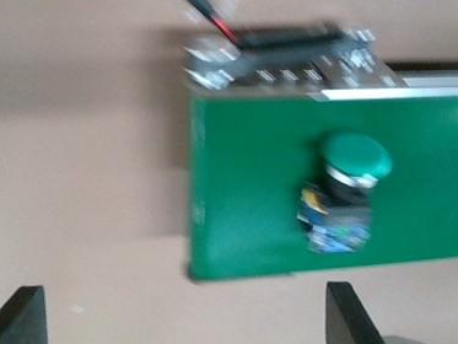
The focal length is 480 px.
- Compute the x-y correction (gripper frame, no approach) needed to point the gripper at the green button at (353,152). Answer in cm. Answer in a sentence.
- To line the gripper up with the green button at (353,152) in its own frame, it should move 9.3 centimeters right and 2.7 centimeters up.
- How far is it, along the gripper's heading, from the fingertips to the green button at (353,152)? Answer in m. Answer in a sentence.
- The fingertips would draw level with the green button at (353,152) after a forward move of 0.134 meters.
